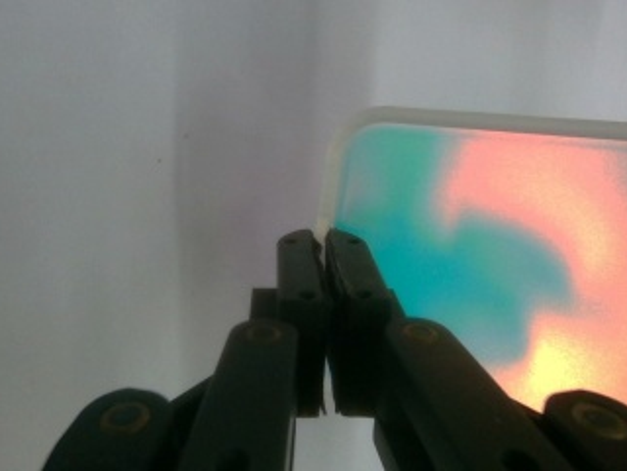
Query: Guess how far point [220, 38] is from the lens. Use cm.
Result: roughly 14.0 cm
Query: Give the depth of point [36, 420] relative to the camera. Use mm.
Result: roughly 124 mm
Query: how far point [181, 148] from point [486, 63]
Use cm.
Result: roughly 16.2 cm
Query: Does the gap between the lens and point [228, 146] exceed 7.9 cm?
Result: yes
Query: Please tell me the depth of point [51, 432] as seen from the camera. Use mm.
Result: roughly 127 mm
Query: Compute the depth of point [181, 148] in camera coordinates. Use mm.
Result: roughly 138 mm
